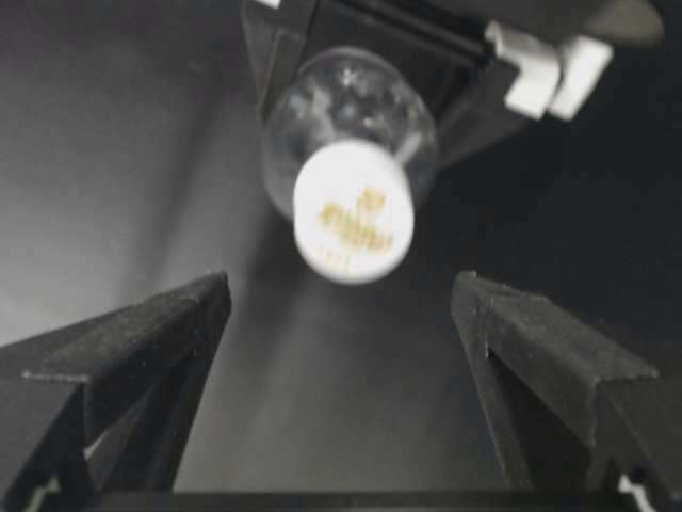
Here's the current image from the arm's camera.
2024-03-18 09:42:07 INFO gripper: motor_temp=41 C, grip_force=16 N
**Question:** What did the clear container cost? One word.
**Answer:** Unknown

**Question:** How far from the camera would you say the cap @ [352, 211] is in mm?
**Answer:** 179 mm

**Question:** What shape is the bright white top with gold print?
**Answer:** It looks round, like a short cylinder.

**Question:** How far does the camera sit from the spot at pixel [222, 212] in mm?
**Answer:** 394 mm

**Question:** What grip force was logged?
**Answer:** 16 N

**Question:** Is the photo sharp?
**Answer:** No, the photo looks soft and somewhat blurry.

